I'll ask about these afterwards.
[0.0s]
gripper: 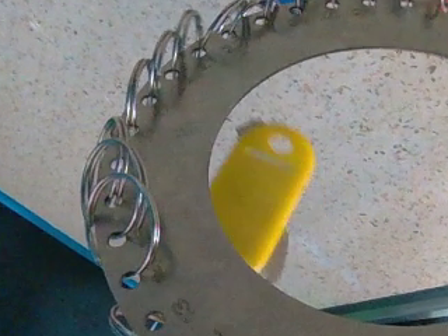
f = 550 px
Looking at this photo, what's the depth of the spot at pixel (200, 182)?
Around 5.6 in.
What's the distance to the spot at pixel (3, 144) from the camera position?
Roughly 20.8 in from the viewpoint.
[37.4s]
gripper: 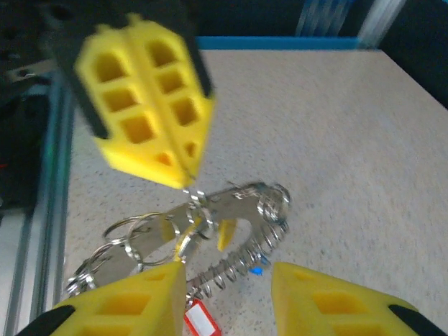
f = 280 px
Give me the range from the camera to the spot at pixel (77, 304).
About 2.5 in from the camera.
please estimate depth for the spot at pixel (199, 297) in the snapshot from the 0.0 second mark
Estimated at 5.0 in.
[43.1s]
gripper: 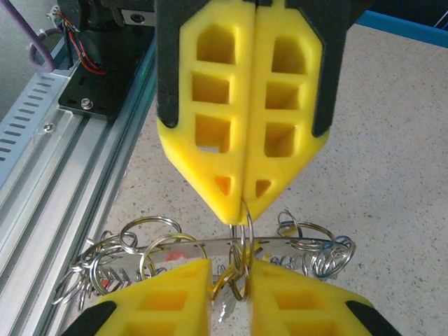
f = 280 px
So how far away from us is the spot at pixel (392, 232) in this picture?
About 13.0 in from the camera.
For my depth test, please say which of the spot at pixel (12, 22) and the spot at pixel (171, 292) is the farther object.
Probably the spot at pixel (12, 22).
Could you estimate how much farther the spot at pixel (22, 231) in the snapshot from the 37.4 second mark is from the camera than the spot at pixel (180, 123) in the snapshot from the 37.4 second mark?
Roughly 7.0 in.
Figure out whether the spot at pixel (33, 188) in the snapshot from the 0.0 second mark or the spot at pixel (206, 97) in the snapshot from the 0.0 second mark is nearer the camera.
It's the spot at pixel (206, 97) in the snapshot from the 0.0 second mark.
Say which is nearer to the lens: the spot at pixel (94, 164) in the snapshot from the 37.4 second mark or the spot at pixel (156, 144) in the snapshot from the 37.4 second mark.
That's the spot at pixel (156, 144) in the snapshot from the 37.4 second mark.
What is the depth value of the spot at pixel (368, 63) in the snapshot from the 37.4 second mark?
It's about 25.9 in away.
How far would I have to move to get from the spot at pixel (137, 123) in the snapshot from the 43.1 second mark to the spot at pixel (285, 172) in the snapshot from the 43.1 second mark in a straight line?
Straight line: 11.7 in.
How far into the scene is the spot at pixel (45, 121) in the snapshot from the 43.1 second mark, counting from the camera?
It's about 12.7 in away.
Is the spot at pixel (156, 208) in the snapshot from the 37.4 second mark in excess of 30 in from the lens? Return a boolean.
false
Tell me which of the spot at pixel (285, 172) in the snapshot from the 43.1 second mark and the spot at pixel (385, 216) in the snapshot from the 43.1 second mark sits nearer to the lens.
The closer one is the spot at pixel (285, 172) in the snapshot from the 43.1 second mark.
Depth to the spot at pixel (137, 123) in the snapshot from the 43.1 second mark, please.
Depth: 13.5 in.
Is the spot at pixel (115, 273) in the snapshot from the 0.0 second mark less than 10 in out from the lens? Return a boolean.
true
